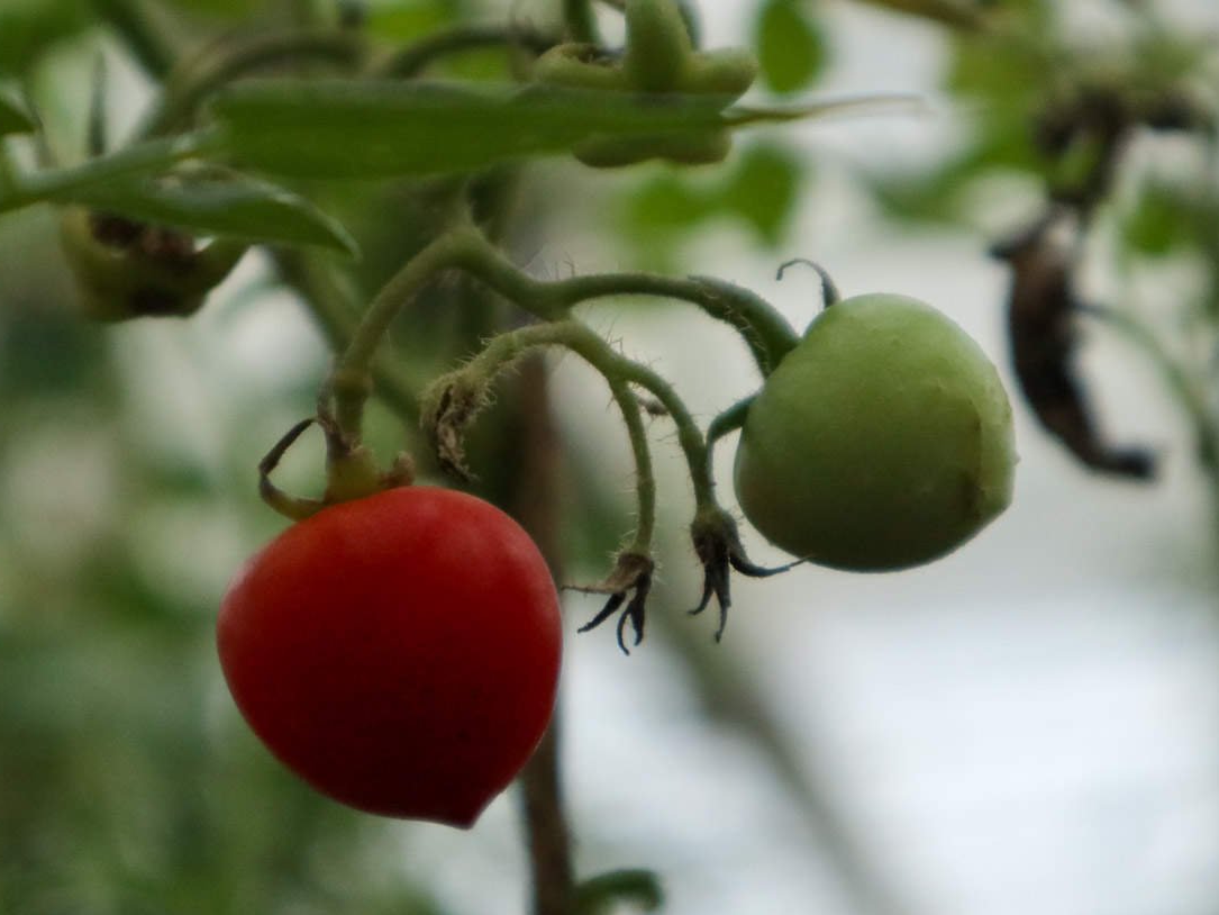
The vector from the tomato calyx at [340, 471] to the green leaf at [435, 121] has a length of 6 centimeters.
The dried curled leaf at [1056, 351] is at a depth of 36 centimeters.
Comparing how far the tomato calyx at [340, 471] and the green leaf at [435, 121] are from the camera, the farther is the tomato calyx.
